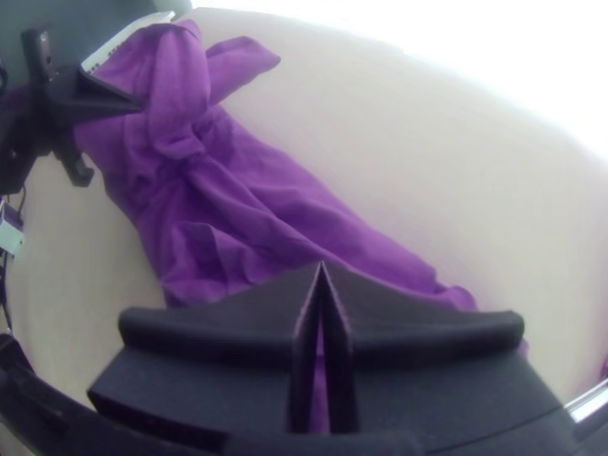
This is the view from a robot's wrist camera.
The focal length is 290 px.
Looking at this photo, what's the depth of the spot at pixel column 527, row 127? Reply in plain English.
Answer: As far as I can tell, the spot at pixel column 527, row 127 is 9.7 inches from the camera.
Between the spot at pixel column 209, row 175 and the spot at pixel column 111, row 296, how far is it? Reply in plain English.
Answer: The distance of the spot at pixel column 111, row 296 from the spot at pixel column 209, row 175 is about 7.3 inches.
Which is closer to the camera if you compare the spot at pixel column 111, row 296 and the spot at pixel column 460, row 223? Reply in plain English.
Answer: Comparing the spot at pixel column 111, row 296 with the spot at pixel column 460, row 223, the nearer to the camera is the spot at pixel column 460, row 223.
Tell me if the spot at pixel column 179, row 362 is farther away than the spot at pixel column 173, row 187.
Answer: No.
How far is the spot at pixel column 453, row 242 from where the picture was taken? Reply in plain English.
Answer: Looking through the camera, the spot at pixel column 453, row 242 is about 8.6 inches away.
